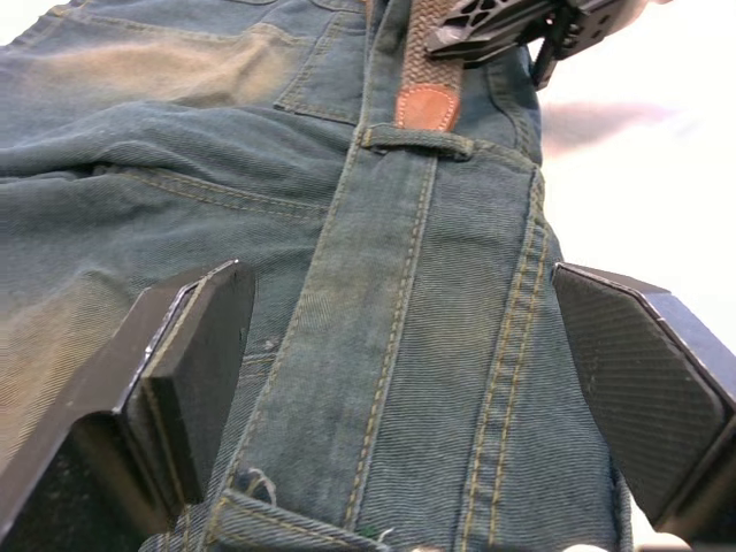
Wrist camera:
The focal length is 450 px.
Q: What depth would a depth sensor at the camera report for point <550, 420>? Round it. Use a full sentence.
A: The distance between the camera and point <550, 420> comes out to 15 cm.
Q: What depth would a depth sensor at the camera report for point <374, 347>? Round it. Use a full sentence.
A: The distance between the camera and point <374, 347> comes out to 16 cm.
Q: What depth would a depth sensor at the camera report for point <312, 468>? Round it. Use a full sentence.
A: The distance between the camera and point <312, 468> comes out to 14 cm.
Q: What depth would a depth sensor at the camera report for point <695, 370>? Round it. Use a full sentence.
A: The distance between the camera and point <695, 370> comes out to 6 cm.
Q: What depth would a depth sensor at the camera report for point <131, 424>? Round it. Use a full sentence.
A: The distance between the camera and point <131, 424> comes out to 6 cm.
